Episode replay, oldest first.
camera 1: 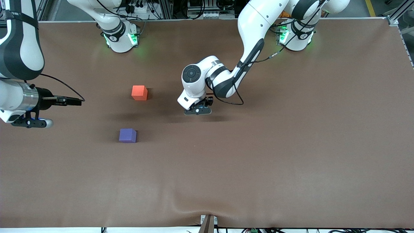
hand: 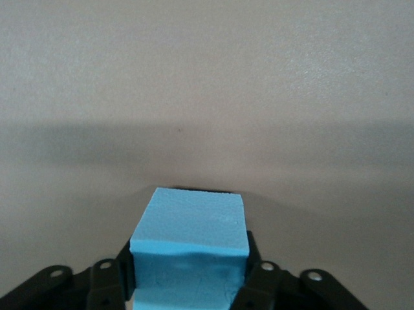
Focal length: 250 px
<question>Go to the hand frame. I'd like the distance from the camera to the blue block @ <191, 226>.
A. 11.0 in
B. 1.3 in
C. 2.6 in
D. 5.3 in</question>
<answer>D</answer>
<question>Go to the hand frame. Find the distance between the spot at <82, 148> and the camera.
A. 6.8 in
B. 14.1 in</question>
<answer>A</answer>
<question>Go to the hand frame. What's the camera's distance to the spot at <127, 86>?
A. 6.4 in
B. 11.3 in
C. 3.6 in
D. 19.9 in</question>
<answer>A</answer>
